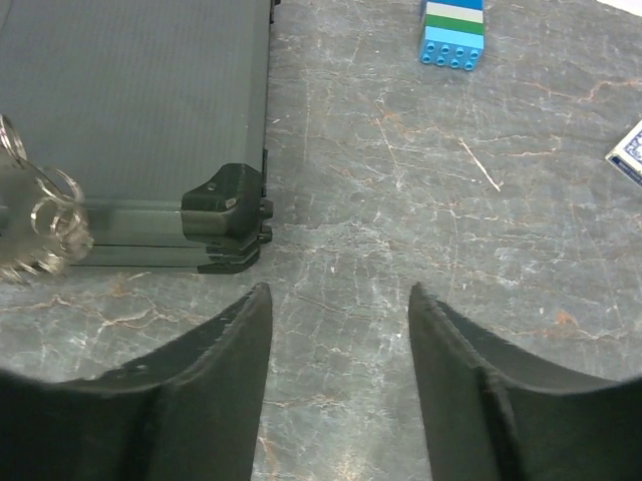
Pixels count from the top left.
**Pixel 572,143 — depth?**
The camera is 44.7cm from pixel 572,143.

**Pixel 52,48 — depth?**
The camera is 32.3cm from pixel 52,48.

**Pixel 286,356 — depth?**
The camera is 35.1cm from pixel 286,356.

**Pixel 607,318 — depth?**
The camera is 37.6cm from pixel 607,318.

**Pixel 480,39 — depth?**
The camera is 45.3cm from pixel 480,39.

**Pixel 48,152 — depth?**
The camera is 29.1cm from pixel 48,152.

